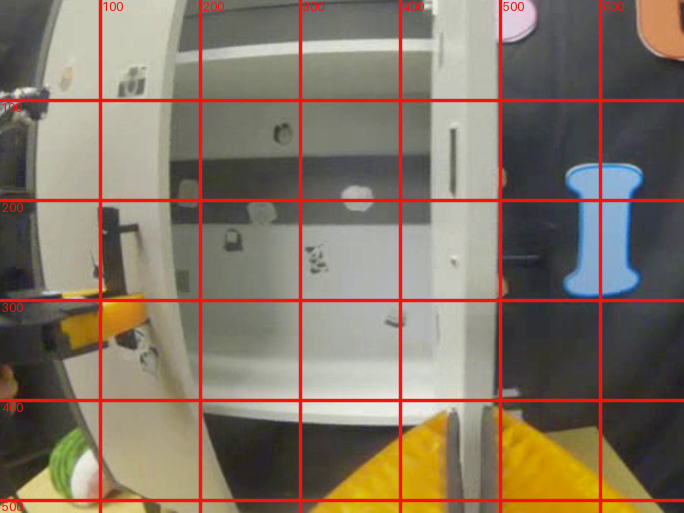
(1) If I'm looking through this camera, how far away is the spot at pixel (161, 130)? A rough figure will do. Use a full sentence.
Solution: As far as I can tell, the spot at pixel (161, 130) is 14 inches from the camera.
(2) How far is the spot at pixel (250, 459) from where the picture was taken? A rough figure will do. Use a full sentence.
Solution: The camera's distance to the spot at pixel (250, 459) comes out to 26 inches.
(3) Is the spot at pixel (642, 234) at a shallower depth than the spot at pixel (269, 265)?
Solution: yes
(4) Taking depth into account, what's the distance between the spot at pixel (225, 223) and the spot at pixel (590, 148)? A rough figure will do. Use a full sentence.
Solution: Going straight from the spot at pixel (225, 223) to the spot at pixel (590, 148) covers 25 inches.
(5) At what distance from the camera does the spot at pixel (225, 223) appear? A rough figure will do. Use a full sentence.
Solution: From where the picture was taken, the spot at pixel (225, 223) is about 32 inches away.
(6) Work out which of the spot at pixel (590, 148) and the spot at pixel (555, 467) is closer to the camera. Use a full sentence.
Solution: Looking at the spot at pixel (590, 148) and the spot at pixel (555, 467), what sits nearer the lens is the spot at pixel (555, 467).
